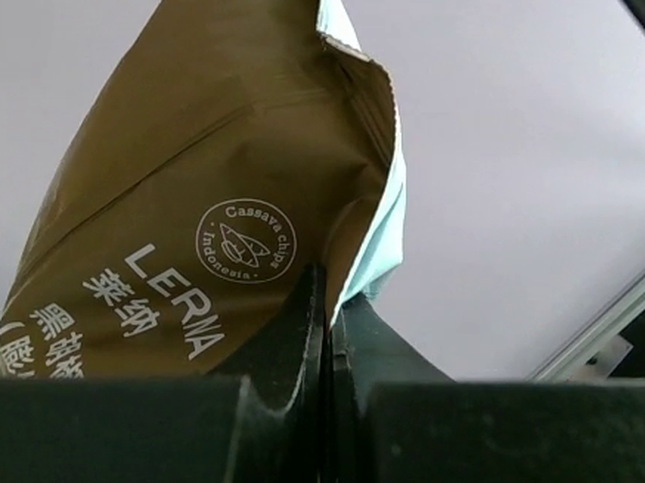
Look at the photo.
Prompt: Pixel 148,232 or pixel 530,328: which one is nearer the camera?
A) pixel 530,328 B) pixel 148,232
Response: B) pixel 148,232

Prompt: depth from camera for pixel 527,318
A) 0.408 m B) 0.833 m
Response: B) 0.833 m

Prompt: depth of pixel 24,401
A) 0.034 m B) 0.112 m C) 0.062 m
Response: A) 0.034 m

Prompt: From where this photo was taken, how far away is pixel 273,291?
A) 0.142 m B) 0.097 m
Response: A) 0.142 m

Prompt: Distance of pixel 610,121 from the lens?
A) 0.797 m B) 3.092 m C) 6.089 m D) 1.570 m
Response: A) 0.797 m

Prompt: Depth reading at pixel 186,39?
A) 0.329 m B) 0.152 m
Response: B) 0.152 m

Prompt: Pixel 273,291 from pixel 530,328, distance?
A) 0.770 m B) 1.691 m
Response: A) 0.770 m

